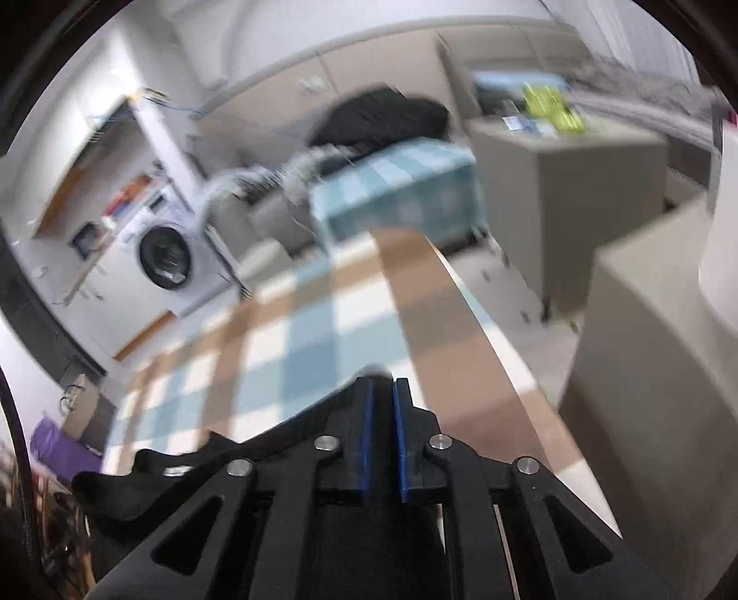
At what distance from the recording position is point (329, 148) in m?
1.384

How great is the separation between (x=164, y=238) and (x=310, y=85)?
1.735 m

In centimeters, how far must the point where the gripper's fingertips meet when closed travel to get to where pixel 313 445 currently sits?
5.8

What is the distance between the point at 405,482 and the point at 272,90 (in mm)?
2705

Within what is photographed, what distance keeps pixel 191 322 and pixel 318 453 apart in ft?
7.394

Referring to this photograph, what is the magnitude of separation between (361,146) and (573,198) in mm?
1334

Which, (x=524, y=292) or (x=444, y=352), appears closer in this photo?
(x=444, y=352)

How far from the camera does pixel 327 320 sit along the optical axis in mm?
341

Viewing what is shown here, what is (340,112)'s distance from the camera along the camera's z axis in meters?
1.454

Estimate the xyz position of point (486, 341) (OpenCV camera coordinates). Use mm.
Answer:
(94, 20, 235)

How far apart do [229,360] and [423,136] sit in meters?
1.581

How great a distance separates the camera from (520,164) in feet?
1.588

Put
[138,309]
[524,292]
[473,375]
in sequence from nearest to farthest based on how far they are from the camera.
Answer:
[473,375], [524,292], [138,309]

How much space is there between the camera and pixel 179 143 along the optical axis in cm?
132.9

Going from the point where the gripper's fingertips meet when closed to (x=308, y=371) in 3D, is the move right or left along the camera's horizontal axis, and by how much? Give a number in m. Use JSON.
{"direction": "left", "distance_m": 0.078}

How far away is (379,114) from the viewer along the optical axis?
1365 millimetres

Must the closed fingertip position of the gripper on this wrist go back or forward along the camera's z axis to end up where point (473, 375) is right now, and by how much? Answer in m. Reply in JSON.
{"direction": "forward", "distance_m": 0.088}

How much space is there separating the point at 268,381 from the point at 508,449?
258mm

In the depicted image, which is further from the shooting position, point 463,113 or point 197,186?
point 463,113

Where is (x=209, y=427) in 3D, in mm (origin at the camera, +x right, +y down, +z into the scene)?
(-205, 131, 276)

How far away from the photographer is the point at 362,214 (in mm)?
971

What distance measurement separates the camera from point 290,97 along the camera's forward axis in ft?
5.745

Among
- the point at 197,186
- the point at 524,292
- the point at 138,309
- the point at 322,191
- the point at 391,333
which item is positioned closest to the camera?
the point at 391,333

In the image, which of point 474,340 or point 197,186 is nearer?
point 474,340

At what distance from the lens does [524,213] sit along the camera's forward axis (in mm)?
580

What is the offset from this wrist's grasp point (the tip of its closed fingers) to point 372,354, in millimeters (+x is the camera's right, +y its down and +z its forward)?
(-8, -2, 145)

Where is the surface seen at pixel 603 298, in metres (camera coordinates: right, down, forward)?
(0.193, -0.018, 0.186)
